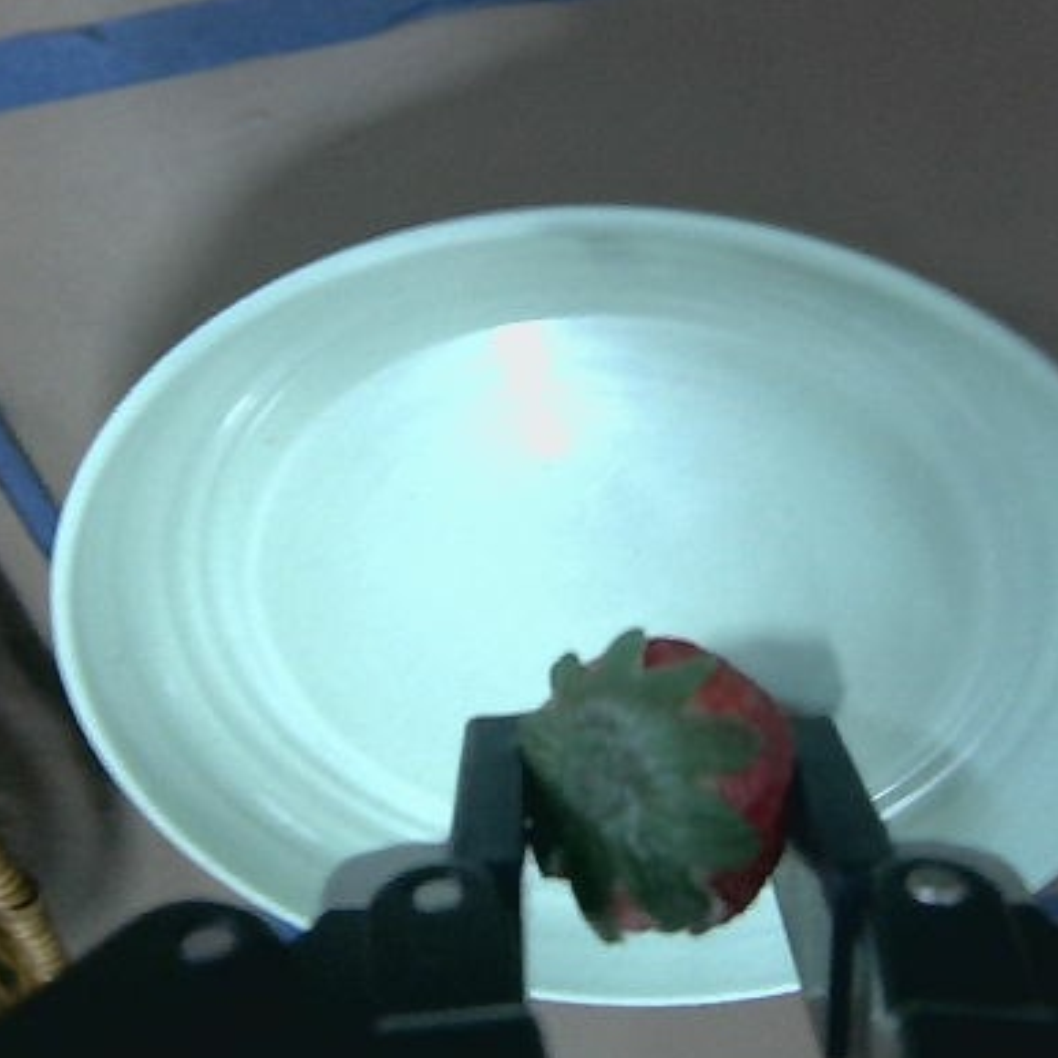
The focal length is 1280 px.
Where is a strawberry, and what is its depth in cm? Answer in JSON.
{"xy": [660, 753], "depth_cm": 14.2}
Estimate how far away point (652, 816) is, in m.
0.14
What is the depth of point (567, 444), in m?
0.22
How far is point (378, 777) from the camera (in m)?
0.27
